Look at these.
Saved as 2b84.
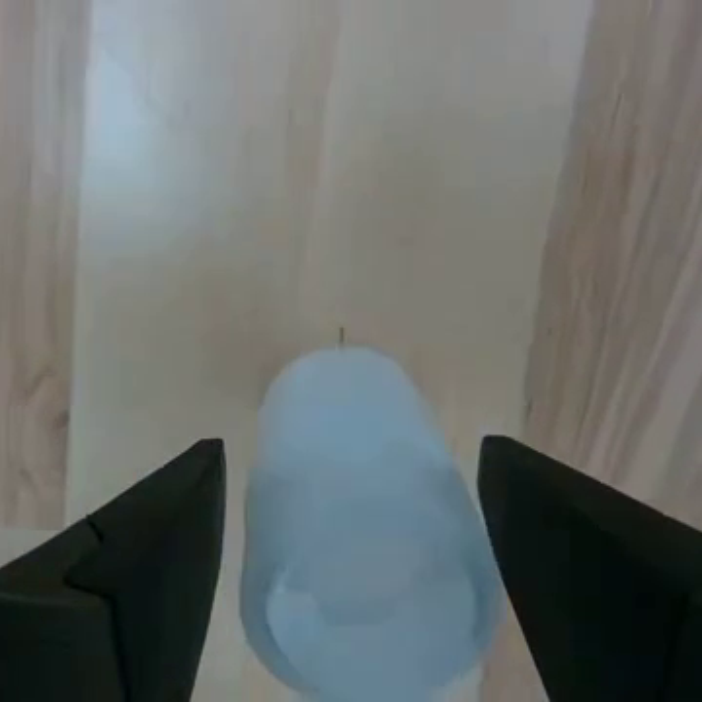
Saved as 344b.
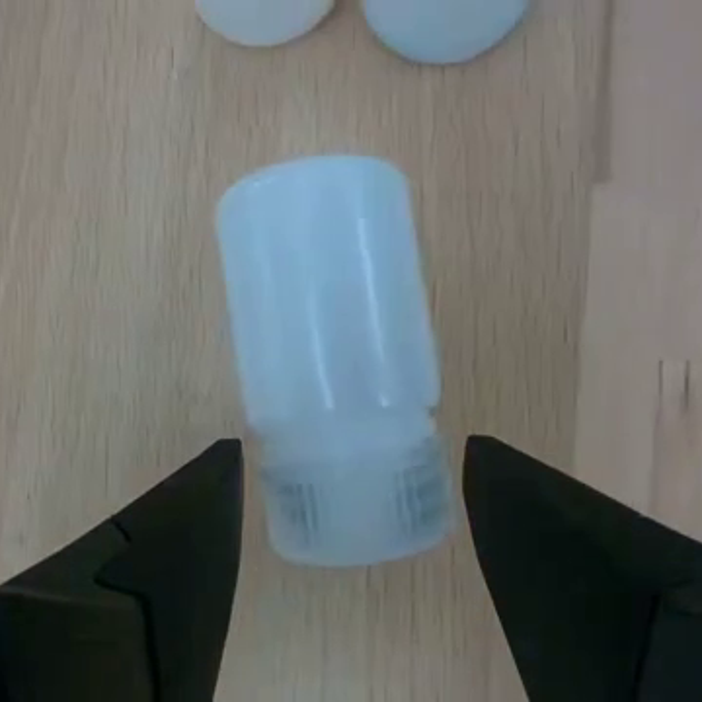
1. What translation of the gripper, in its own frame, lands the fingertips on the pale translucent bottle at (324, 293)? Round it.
left by 1 cm / up by 3 cm / forward by 1 cm
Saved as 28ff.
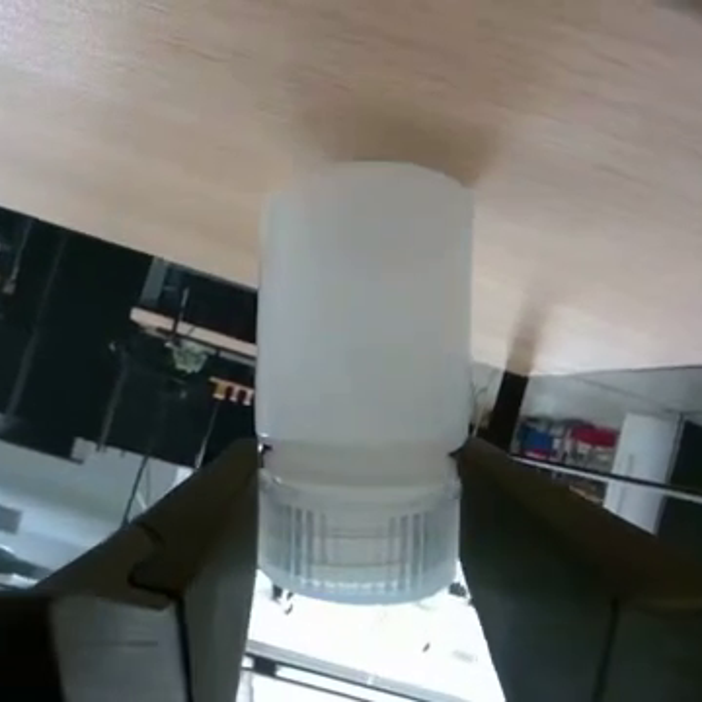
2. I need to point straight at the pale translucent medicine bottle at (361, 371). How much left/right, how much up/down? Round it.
right by 0 cm / up by 2 cm
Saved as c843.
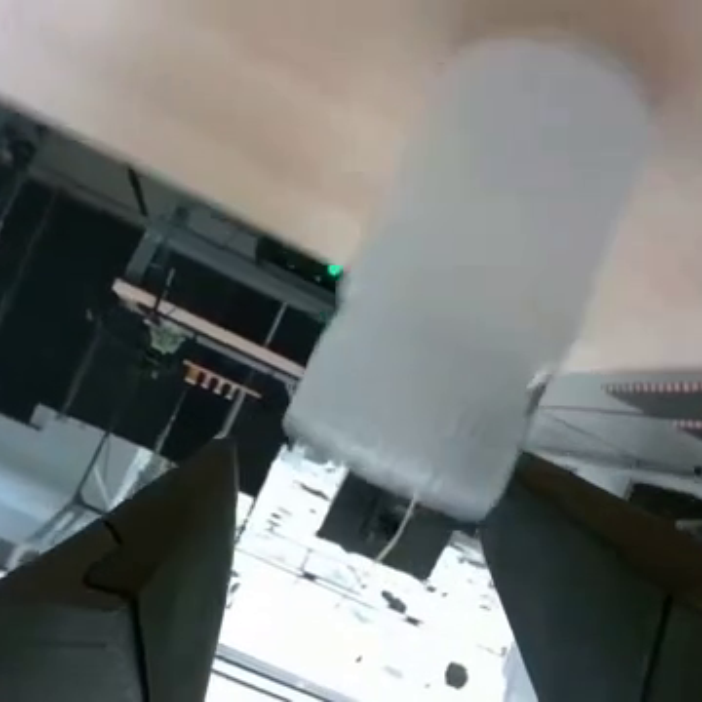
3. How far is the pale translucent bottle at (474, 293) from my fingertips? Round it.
4 cm
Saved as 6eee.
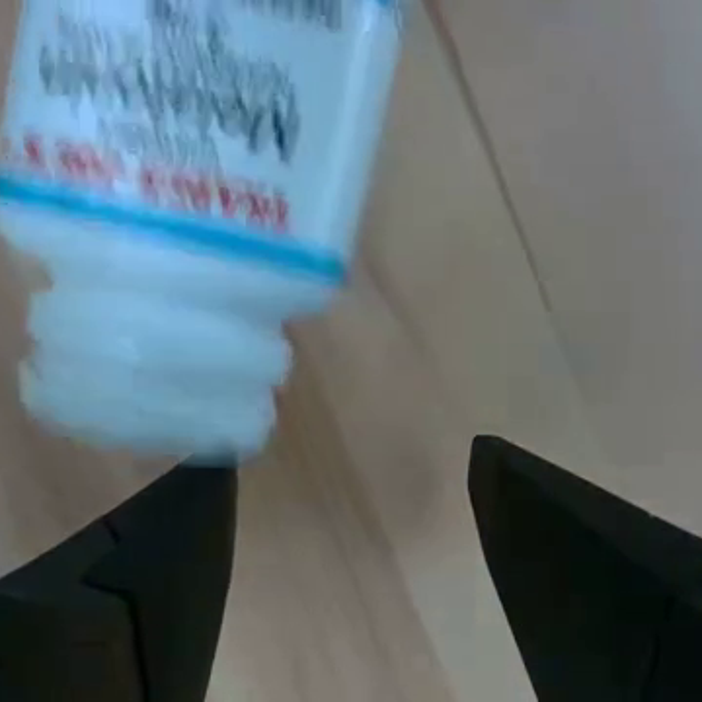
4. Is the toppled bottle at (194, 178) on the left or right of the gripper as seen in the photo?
left
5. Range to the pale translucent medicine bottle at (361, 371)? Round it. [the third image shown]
10 cm
